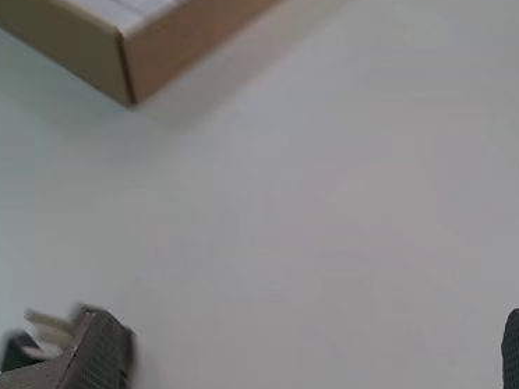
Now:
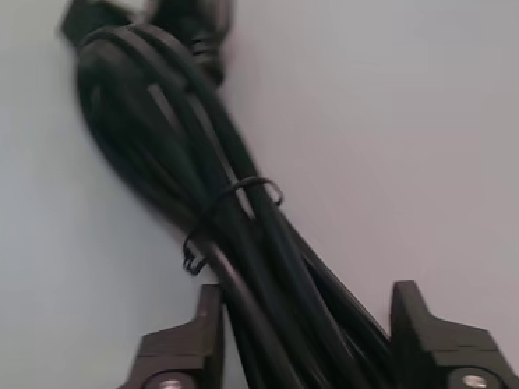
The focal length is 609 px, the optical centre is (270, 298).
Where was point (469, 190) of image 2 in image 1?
out of view
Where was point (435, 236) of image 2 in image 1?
out of view
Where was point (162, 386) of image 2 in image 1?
on the gripper
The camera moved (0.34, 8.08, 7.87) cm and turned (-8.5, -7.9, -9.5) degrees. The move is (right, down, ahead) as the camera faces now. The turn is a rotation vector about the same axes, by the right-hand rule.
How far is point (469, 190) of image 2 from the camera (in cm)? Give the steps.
Match in image 1: out of view, so can't triangulate
Estimated depth ~ 23.1 cm
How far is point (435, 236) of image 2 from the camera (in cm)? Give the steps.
Match in image 1: out of view, so can't triangulate
Estimated depth ~ 22.6 cm
